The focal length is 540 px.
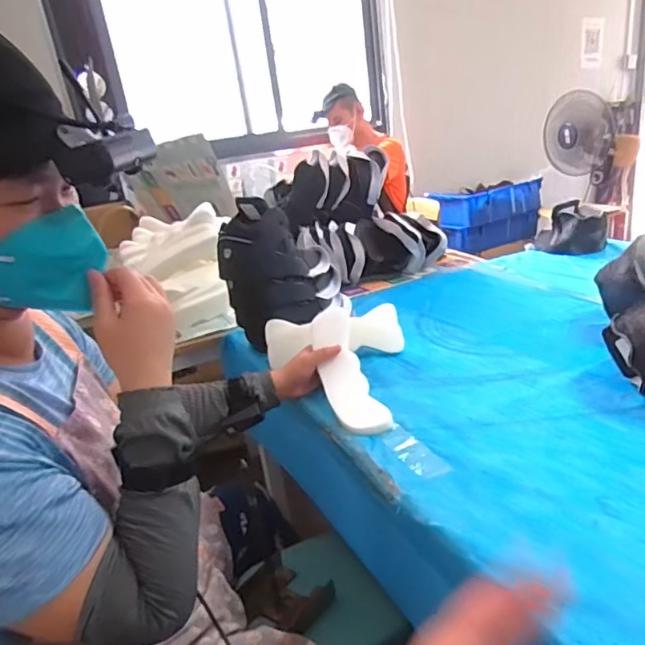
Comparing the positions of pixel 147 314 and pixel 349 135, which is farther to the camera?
pixel 349 135

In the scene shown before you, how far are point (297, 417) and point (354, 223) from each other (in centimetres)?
75.8

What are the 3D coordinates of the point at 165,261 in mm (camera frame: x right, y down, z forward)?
(-398, -151, 1408)

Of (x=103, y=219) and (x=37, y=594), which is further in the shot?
(x=103, y=219)

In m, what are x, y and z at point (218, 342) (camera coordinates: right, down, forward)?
(-0.254, 0.053, 1.341)

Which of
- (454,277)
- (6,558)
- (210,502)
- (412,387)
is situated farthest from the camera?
(454,277)

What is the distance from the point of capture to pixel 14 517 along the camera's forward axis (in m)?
0.468

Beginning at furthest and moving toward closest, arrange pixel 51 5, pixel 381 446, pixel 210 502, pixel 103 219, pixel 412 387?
pixel 51 5, pixel 103 219, pixel 210 502, pixel 412 387, pixel 381 446

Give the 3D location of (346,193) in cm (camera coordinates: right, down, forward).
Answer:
(7.1, -36.5, 157.7)

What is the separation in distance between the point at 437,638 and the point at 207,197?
175.2 cm

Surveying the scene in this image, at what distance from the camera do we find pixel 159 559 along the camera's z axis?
50.5 centimetres

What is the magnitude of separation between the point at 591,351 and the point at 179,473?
0.753m

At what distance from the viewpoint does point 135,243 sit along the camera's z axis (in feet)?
4.858

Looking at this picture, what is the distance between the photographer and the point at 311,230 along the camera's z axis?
1.482 meters

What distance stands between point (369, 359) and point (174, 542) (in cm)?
58.2

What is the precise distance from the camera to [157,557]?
0.504 meters

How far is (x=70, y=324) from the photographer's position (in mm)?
784

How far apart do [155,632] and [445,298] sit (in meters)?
0.986

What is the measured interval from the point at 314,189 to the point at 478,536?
3.856ft

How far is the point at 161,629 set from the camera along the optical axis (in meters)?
0.507

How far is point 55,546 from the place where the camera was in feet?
1.567

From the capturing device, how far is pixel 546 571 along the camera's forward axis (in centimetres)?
51.8
